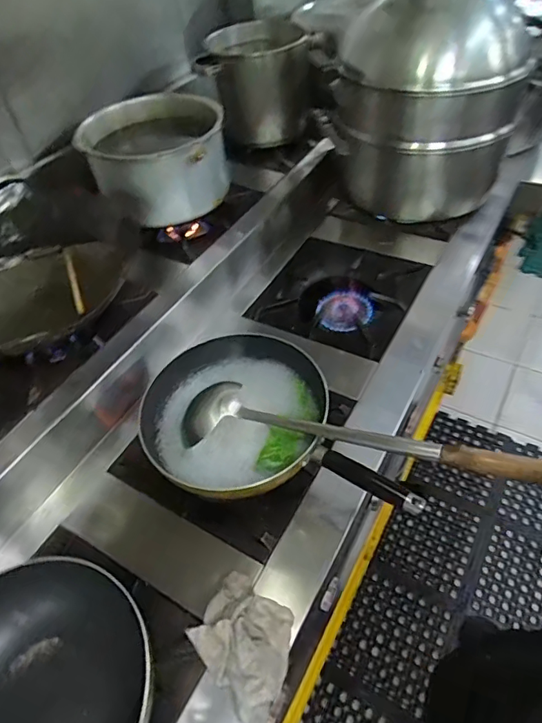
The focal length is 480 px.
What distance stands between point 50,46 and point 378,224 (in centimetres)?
95.8

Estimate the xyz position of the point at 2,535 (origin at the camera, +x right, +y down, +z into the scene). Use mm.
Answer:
(-445, 288, 820)

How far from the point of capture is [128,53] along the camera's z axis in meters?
1.27

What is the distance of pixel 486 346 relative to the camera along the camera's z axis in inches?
75.69

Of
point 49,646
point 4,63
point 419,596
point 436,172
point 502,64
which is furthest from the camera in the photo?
point 419,596

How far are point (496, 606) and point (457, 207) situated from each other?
1.07m

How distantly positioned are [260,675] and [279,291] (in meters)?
0.71

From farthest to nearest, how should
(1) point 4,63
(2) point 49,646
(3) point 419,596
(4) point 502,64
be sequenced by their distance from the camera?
(3) point 419,596, (1) point 4,63, (4) point 502,64, (2) point 49,646

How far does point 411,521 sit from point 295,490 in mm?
911

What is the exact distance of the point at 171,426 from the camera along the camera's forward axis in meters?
0.77

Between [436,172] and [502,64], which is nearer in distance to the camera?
[502,64]

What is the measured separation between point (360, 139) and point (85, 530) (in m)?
0.91

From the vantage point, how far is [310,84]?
1076 millimetres

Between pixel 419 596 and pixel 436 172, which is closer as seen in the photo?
pixel 436 172

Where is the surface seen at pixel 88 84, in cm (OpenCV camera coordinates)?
(-50.3, -76.3, 131.0)

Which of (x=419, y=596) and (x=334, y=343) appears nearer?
(x=334, y=343)

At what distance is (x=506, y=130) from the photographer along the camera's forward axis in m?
0.99

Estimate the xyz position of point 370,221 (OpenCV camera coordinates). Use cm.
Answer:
(24.7, -34.9, 118.9)

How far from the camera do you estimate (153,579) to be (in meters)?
0.68

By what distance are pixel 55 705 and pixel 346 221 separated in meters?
1.07

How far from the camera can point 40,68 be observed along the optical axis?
4.100ft

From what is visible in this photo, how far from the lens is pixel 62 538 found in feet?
2.39

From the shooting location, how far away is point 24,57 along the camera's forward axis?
1.21 meters
